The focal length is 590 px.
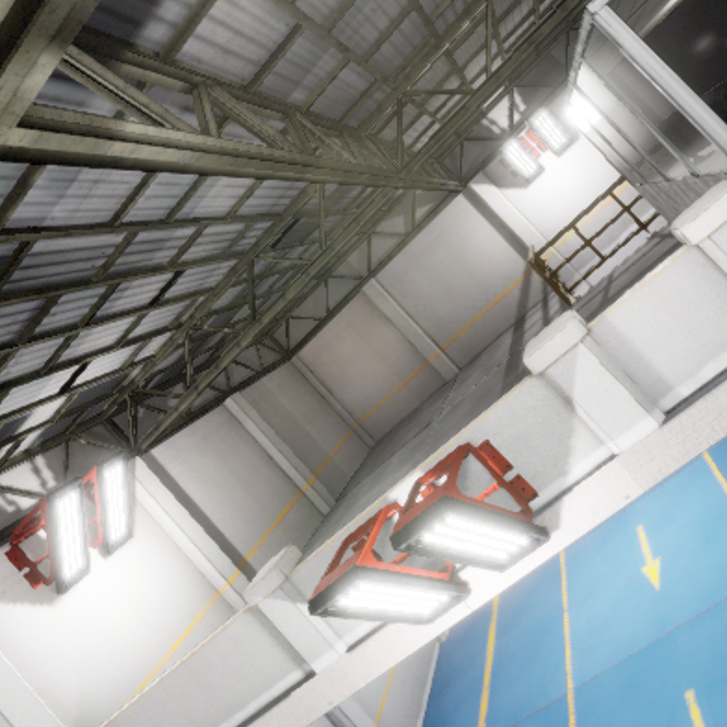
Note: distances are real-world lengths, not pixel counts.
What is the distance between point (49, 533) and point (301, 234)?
6.85 metres

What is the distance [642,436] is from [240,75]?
4993 mm

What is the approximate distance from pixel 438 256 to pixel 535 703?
1094cm

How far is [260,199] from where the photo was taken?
8.76 meters

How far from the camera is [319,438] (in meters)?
17.4

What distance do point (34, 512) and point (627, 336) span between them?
27.9 feet

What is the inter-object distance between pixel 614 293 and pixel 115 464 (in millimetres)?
9078

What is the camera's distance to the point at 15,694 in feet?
26.8

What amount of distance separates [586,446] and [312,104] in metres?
5.06

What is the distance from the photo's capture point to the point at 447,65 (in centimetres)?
1001

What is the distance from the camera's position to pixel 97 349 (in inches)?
356

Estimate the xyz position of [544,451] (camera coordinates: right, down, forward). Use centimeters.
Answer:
(168, 78, 552)

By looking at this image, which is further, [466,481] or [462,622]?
[462,622]

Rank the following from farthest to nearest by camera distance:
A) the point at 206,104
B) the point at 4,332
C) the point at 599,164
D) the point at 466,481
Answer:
the point at 599,164
the point at 4,332
the point at 466,481
the point at 206,104

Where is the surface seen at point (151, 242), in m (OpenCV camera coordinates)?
(-2.58, -1.52, 7.24)

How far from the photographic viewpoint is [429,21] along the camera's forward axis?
24.8 ft

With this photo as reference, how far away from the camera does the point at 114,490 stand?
10316mm

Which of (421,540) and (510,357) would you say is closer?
(421,540)

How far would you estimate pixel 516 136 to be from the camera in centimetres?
1440

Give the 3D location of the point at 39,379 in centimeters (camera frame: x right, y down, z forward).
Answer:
(-441, 17, 836)

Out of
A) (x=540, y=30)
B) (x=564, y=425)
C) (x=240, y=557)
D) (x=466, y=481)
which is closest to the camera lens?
(x=564, y=425)

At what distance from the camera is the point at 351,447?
18.3m

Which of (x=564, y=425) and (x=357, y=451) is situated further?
(x=357, y=451)
